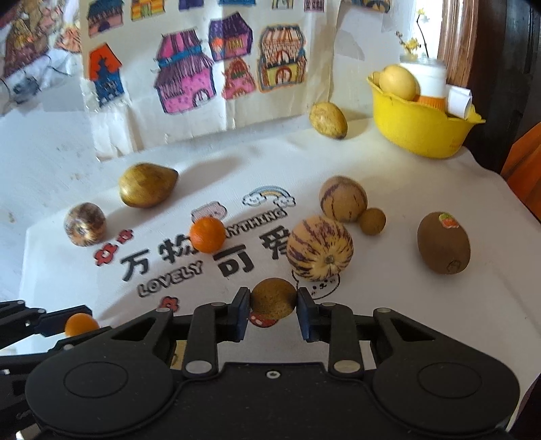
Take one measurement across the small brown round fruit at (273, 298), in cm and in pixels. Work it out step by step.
Real size ≈ 2.3 cm
Edges: (271, 319), (276, 277)
Size in the image = √((276 − 271)² + (319 − 277)²) = 42 px
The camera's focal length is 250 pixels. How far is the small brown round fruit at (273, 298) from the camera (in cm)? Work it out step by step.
Depth = focal length × real size ÷ size in the image = 250 × 2.3 ÷ 42 = 13.7 cm
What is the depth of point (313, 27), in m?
0.283
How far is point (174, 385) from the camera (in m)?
0.048
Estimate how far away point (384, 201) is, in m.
0.284
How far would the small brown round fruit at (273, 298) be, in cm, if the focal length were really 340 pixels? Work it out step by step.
Depth = focal length × real size ÷ size in the image = 340 × 2.3 ÷ 42 = 18.6 cm
